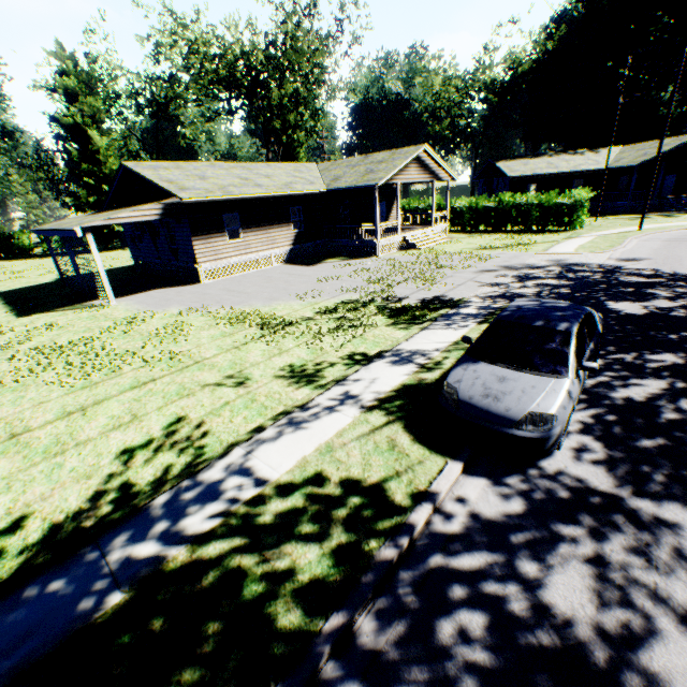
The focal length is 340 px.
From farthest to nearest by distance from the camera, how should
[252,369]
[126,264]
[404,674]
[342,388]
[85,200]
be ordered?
[85,200]
[126,264]
[252,369]
[342,388]
[404,674]

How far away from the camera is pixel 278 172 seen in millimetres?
24797

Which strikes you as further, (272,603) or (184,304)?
(184,304)

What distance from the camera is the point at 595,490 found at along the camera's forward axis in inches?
186

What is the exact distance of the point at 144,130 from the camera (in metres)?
75.8

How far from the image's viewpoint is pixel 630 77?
1624 inches

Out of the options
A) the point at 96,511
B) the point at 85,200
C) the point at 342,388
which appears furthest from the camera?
the point at 85,200

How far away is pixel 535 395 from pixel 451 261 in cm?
1606

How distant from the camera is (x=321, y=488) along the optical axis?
4.99 meters

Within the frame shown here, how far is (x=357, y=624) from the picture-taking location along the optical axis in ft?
11.4

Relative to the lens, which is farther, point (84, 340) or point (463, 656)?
point (84, 340)

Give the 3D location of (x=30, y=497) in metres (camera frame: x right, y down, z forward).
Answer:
(-4.95, 2.44, 5.43)

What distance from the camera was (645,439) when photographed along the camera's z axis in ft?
18.1

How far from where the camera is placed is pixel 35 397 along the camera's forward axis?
8508 mm

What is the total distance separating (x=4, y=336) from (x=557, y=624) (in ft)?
60.8

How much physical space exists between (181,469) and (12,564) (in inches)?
85.2

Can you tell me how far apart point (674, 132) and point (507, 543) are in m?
69.9

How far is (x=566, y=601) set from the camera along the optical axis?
11.5 ft

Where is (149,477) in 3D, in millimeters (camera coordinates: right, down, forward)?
(-3182, 2195, 5641)

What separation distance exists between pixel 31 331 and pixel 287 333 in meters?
10.8

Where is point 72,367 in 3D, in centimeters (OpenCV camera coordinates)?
(-793, 71, 1005)

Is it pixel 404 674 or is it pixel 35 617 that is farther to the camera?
pixel 35 617

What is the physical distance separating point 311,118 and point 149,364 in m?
53.4
